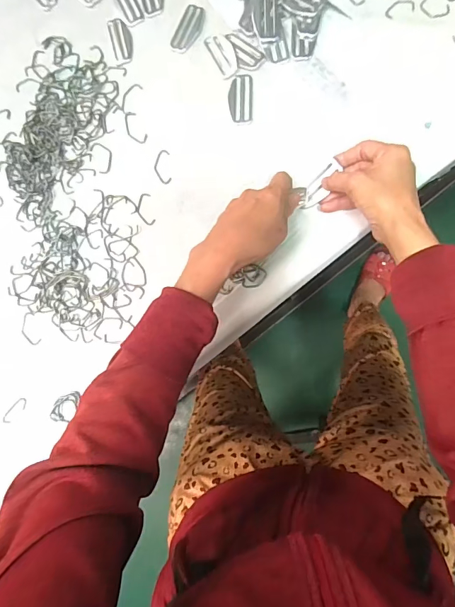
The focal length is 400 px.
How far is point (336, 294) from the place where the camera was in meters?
1.233

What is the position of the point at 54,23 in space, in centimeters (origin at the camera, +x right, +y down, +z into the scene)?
(-22.0, -35.7, 51.4)

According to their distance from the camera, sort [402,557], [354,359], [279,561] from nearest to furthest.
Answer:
[279,561], [402,557], [354,359]

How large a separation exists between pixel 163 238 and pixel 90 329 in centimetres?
14.0

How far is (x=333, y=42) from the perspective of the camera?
451 millimetres

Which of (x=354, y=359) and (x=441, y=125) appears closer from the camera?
(x=441, y=125)

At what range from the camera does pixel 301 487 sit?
42.9 cm

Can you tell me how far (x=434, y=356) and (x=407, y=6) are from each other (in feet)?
1.290

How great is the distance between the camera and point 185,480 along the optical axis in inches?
20.25

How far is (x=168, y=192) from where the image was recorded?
0.475 meters

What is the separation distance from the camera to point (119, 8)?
501 mm

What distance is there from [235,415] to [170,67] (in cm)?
49.9

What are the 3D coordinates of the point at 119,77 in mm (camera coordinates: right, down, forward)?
(-134, -279, 495)

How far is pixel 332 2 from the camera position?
45.4 cm

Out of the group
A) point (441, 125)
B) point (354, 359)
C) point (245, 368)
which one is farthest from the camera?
point (245, 368)

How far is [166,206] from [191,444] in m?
0.369

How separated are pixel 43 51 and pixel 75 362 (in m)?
0.398

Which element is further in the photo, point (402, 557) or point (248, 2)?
point (248, 2)

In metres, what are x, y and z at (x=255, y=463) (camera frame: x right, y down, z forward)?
(0.035, 0.204, 0.505)

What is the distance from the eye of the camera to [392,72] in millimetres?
436

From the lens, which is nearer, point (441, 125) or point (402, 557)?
point (402, 557)

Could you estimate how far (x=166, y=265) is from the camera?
465 mm

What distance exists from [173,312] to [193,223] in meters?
0.165
